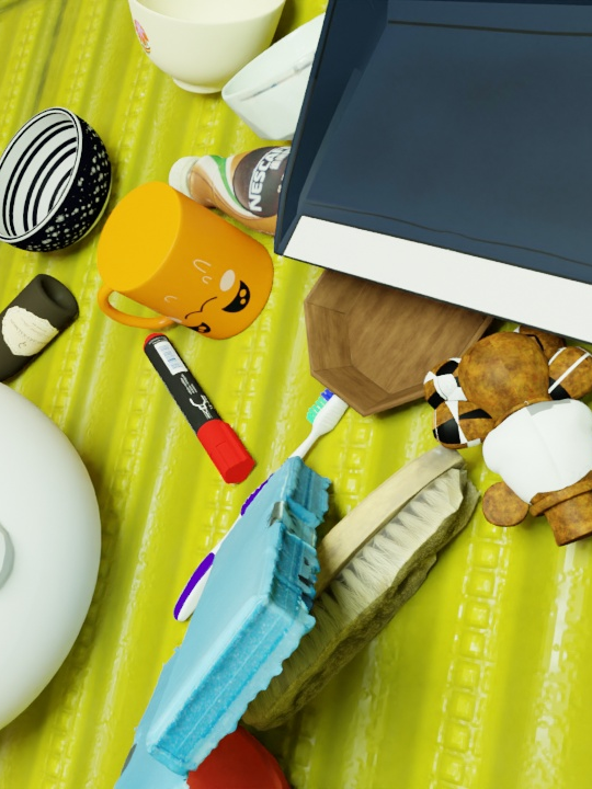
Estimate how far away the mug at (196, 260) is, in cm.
69.6
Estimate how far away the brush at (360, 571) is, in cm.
54.5
